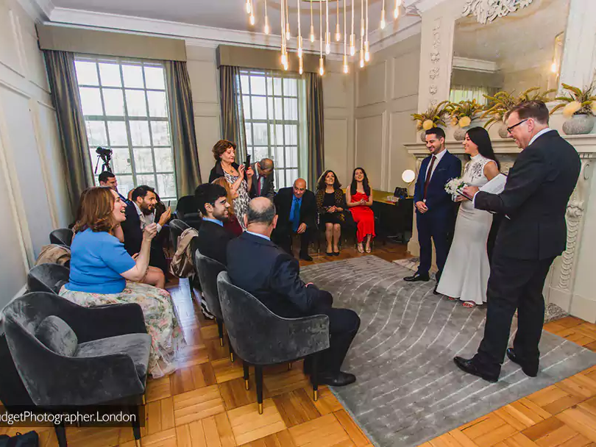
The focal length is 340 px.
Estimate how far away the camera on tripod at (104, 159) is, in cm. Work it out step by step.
Edge pixels: (103, 147), (103, 171)
Real span ≈ 32.1 cm
Apparent span = 171 − 147 = 24 px
Depth = focal length × real span / apparent span = 340 × 32.1 / 24 = 454.8 cm
